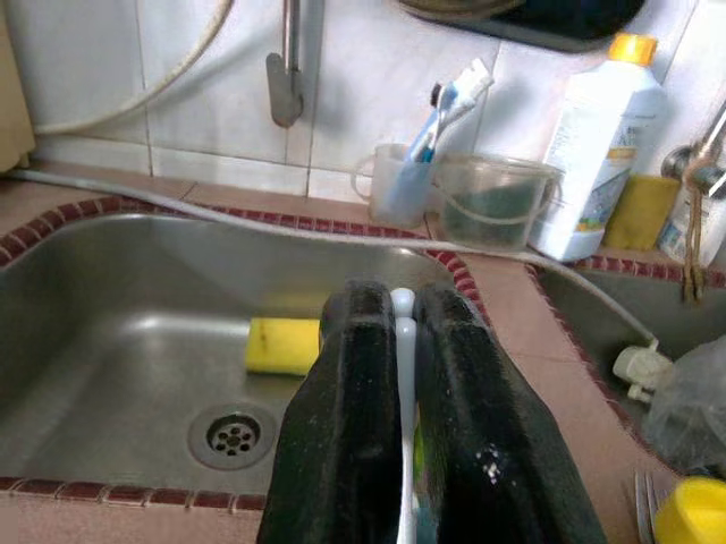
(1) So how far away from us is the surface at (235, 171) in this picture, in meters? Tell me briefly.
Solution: The surface at (235, 171) sits 0.558 meters from the camera.
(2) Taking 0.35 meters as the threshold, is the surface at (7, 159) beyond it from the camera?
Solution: Yes.
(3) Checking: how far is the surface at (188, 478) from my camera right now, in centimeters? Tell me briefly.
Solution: Along the camera's viewing axis, the surface at (188, 478) is 40.3 centimeters out.
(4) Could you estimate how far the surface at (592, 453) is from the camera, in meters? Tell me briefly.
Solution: The surface at (592, 453) is at a depth of 0.276 meters.
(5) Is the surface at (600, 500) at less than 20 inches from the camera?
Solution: Yes.
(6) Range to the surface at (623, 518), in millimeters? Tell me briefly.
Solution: Looking through the camera, the surface at (623, 518) is about 240 millimeters away.
